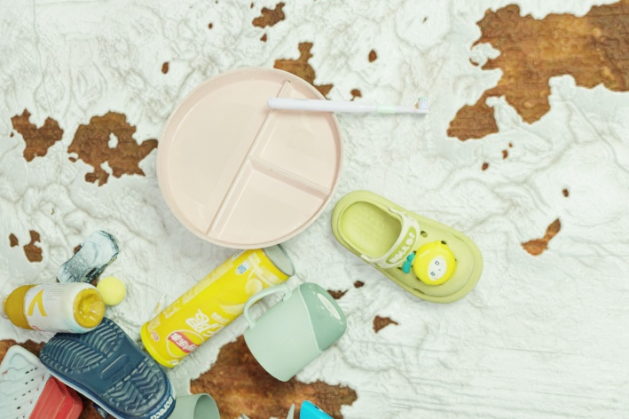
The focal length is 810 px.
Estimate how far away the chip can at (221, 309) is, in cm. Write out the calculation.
Opposite edges: (148, 353), (283, 249)
Physical size parallel to the image plane ≈ 22.0 cm
Size in pixels = √((283 - 148)² + (353 - 249)²) = 170 px
Depth = focal length × physical size / size in pixels = 810 × 22.0 / 170 = 104.8 cm
